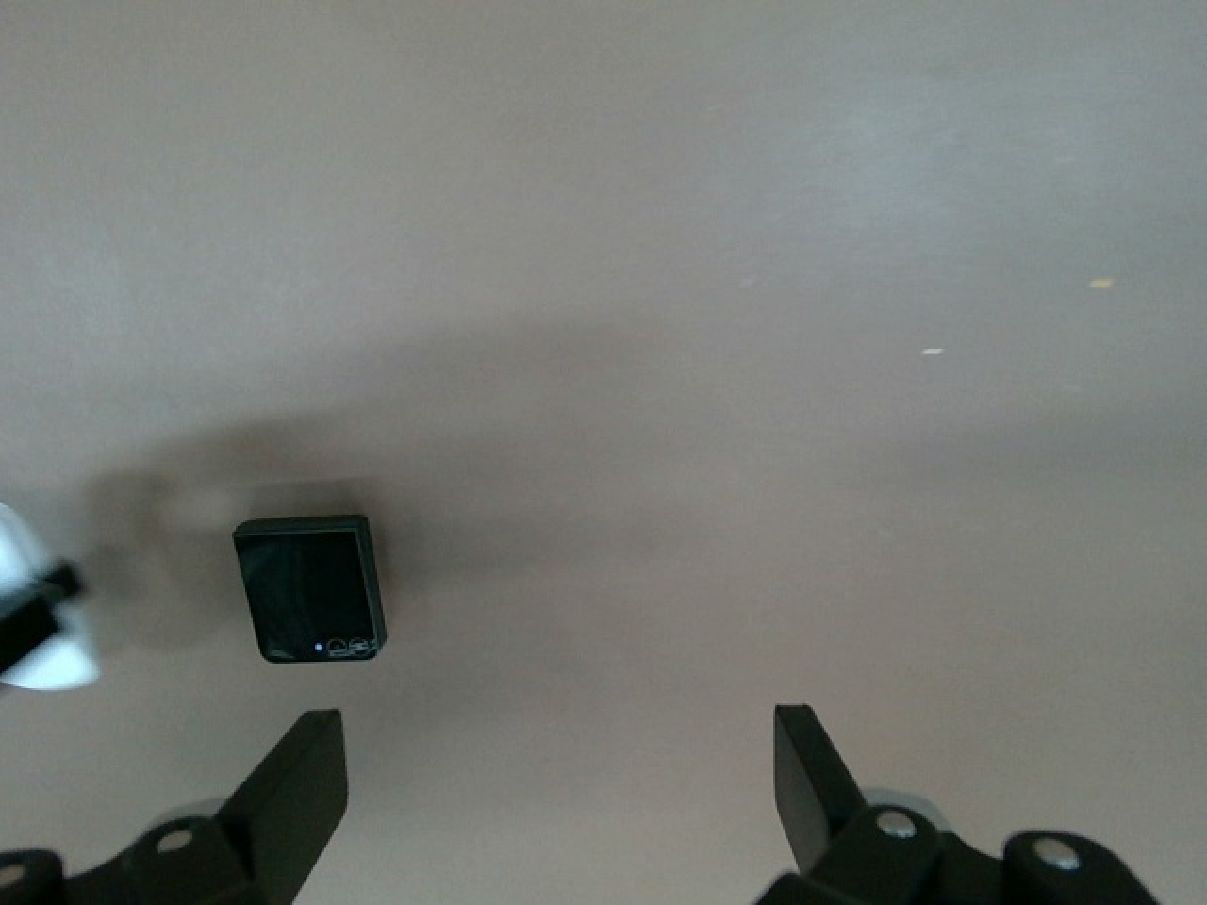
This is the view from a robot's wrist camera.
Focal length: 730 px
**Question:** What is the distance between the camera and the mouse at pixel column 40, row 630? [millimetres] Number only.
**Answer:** 393

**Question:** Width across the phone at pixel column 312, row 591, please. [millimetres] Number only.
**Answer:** 73

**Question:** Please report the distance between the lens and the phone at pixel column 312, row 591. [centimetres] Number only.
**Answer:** 40.0

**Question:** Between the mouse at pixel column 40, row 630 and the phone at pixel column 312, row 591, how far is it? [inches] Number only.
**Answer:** 5.8

